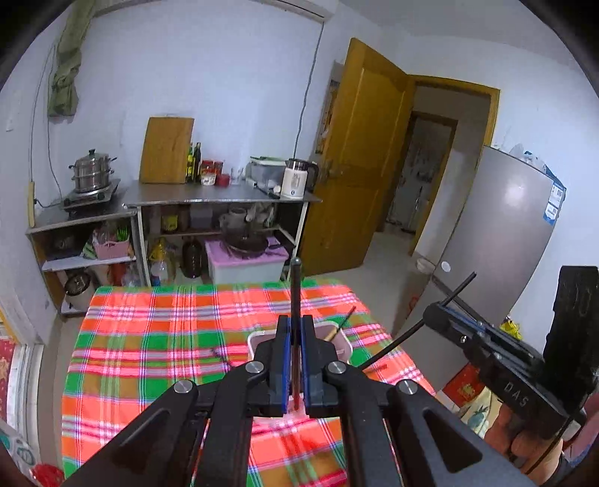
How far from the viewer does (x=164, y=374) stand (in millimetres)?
330

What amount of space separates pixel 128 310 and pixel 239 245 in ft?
3.36

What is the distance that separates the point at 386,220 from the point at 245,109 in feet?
9.44

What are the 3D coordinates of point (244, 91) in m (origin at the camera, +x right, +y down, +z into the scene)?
(-0.358, -1.167, 1.226)

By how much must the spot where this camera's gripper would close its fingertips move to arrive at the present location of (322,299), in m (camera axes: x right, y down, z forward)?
(0.072, 0.071, 0.511)

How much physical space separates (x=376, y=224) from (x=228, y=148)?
4.866 feet

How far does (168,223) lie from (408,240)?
3.43 meters

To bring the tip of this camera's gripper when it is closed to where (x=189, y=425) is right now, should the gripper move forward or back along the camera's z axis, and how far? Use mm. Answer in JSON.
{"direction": "back", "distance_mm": 80}

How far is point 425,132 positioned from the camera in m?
2.74

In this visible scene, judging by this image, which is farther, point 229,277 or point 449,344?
point 229,277

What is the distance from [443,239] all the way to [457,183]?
754mm

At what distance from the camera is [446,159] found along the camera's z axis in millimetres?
2256

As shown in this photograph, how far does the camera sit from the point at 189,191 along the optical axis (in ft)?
3.90

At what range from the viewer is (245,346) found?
0.43m

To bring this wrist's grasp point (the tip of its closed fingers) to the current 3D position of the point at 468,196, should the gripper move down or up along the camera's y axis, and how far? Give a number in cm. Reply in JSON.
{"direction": "up", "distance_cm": 35.4}

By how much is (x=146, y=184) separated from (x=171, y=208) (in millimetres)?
243

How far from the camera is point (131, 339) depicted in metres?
0.36

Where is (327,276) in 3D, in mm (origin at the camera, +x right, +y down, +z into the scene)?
(275, 131, 2049)

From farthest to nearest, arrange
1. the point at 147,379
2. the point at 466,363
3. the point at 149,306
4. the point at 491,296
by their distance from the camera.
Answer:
1. the point at 466,363
2. the point at 491,296
3. the point at 149,306
4. the point at 147,379

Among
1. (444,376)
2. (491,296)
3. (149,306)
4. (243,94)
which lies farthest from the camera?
(243,94)

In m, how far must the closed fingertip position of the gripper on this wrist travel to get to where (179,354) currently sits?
0.36

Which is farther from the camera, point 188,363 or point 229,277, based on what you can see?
point 229,277

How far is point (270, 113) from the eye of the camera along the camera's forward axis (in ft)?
4.61

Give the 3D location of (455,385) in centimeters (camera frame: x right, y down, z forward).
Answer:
(97.9, 76.5, 102.0)

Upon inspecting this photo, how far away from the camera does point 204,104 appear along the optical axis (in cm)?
115.5

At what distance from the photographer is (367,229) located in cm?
208.3
